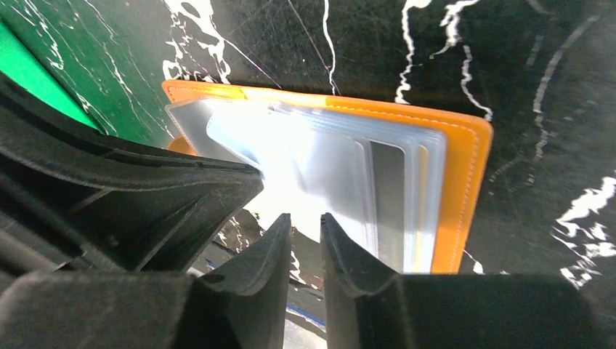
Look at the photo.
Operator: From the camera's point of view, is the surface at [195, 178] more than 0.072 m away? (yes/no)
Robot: yes
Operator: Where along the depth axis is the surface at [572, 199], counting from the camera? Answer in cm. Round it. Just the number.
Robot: 10
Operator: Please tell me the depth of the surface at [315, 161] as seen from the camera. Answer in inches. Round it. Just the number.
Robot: 6
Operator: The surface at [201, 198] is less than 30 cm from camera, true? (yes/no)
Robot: yes
